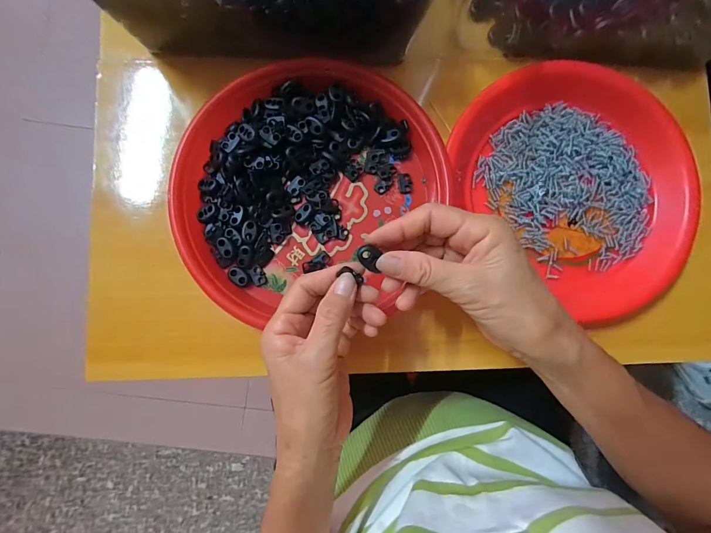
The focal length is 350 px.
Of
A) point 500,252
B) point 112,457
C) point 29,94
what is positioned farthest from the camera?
point 29,94

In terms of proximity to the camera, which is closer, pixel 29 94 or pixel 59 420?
pixel 59 420

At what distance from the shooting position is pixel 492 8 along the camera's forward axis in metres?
0.343

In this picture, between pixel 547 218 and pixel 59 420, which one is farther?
pixel 59 420

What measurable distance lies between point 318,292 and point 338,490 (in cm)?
20.3

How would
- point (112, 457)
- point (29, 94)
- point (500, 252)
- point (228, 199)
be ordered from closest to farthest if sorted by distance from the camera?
point (500, 252) < point (228, 199) < point (112, 457) < point (29, 94)

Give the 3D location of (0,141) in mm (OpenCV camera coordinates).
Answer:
(-1366, -482, 1348)

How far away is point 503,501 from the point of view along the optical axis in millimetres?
244

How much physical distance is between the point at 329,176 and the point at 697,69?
1.234 ft

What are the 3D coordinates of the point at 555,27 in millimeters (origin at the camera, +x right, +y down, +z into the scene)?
(183, -218, 320)

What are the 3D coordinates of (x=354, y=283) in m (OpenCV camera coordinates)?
(-0.001, 0.012, 0.240)

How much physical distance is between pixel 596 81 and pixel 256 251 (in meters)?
0.352

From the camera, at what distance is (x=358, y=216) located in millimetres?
325

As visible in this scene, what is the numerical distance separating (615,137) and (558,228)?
104mm

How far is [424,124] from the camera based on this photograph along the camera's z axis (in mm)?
311

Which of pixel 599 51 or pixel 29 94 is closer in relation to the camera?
pixel 599 51

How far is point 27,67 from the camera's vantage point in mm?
1432

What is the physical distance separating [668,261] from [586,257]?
7.0 centimetres

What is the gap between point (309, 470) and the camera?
217 millimetres

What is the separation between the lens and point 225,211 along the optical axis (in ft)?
1.025

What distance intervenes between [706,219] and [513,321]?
0.293 m

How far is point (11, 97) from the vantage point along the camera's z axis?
1380 mm

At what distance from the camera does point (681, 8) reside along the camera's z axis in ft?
1.008
